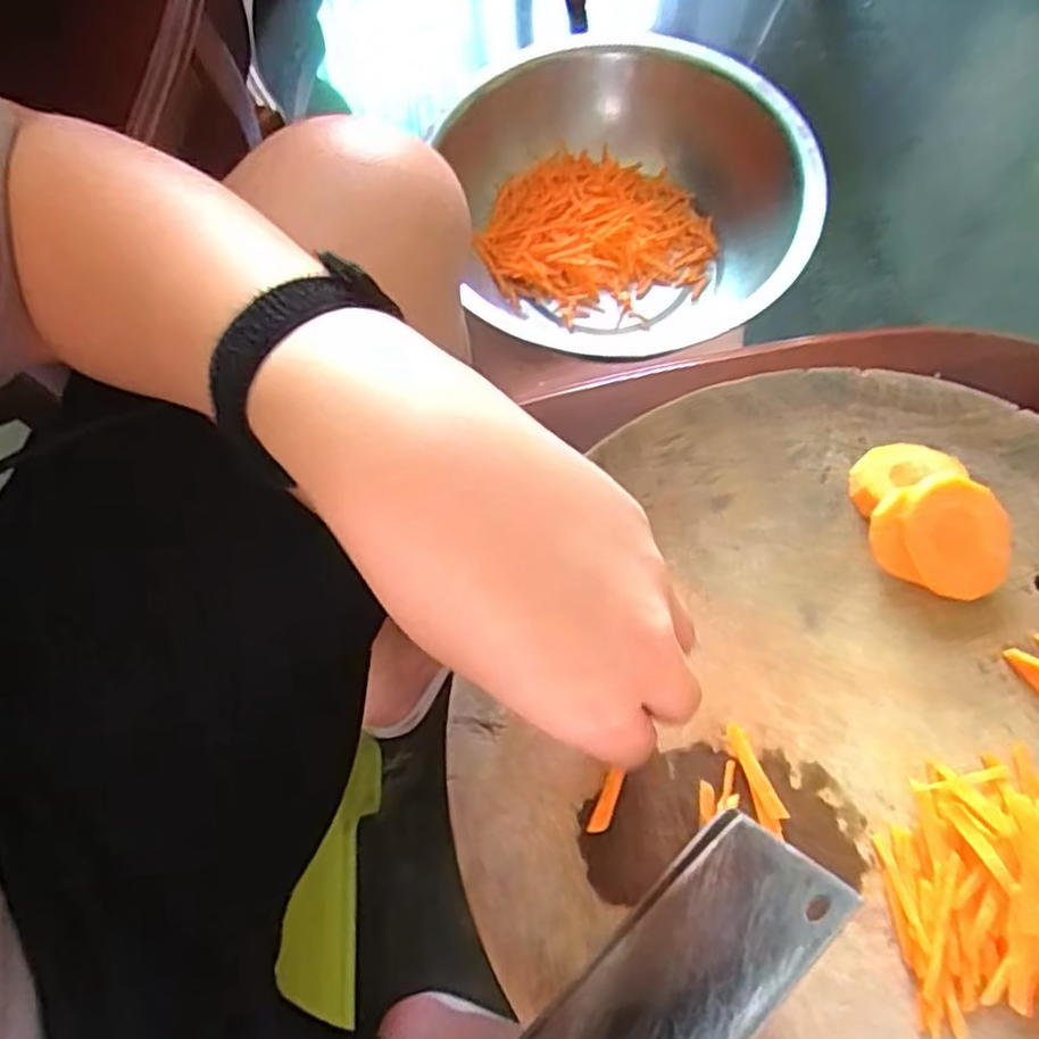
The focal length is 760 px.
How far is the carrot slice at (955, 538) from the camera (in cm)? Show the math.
Endpoints: (955, 475), (955, 600)
True size ≈ 5.2 cm
Apparent size = 600 − 475 = 125 px
Distance = focal length × true size / apparent size = 760 × 5.2 / 125 = 31.6 cm
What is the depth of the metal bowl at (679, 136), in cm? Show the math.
Endpoints: (433, 144), (819, 144)
True size ≈ 36.3 cm
Apparent size = 819 − 433 = 386 px
Distance = focal length × true size / apparent size = 760 × 36.3 / 386 = 71.5 cm
